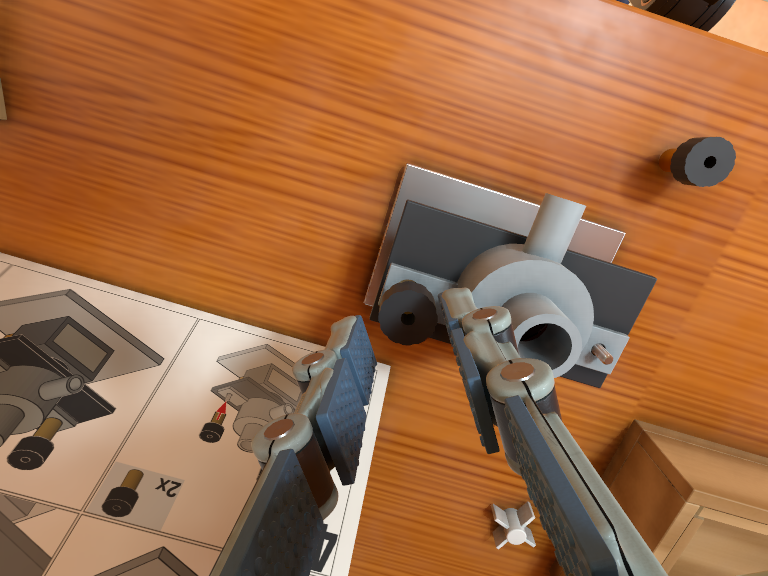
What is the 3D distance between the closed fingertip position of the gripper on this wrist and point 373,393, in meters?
0.15

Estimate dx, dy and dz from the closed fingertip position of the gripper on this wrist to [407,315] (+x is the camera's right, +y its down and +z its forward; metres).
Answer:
(0.003, -0.011, 0.045)

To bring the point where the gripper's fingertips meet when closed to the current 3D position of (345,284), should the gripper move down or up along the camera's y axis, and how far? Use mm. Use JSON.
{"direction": "up", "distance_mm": 27}

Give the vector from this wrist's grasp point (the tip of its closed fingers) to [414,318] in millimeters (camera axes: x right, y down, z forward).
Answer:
(5, -10, 36)

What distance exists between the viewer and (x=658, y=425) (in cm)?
33.9

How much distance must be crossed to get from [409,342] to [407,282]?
0.03 metres

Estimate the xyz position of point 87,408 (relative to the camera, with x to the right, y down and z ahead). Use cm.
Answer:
(-17.6, 7.1, 26.1)

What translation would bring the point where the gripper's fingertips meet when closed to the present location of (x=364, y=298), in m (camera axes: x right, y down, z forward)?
(-0.023, -0.017, 0.145)

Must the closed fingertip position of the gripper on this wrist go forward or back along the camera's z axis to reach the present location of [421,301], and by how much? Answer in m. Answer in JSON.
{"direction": "forward", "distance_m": 0.029}

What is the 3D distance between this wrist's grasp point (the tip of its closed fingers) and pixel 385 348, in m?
0.16

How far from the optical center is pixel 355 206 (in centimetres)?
29.8

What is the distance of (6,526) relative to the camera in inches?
8.56

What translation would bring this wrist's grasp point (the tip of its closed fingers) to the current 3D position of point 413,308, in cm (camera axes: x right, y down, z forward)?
(0.5, -1.5, 3.0)

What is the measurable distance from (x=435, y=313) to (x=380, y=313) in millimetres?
25

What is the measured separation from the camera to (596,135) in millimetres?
278

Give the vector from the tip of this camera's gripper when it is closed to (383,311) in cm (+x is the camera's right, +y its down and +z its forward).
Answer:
(-0.9, -1.3, 3.1)

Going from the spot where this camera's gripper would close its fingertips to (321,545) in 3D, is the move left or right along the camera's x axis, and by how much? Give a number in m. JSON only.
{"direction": "left", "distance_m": 0.043}

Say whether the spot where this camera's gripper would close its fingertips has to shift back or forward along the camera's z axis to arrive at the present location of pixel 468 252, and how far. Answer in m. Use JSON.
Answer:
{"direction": "forward", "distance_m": 0.065}

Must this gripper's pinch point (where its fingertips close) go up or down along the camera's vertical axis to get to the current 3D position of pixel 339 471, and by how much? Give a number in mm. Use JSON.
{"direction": "down", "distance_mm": 27}

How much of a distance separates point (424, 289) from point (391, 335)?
26mm
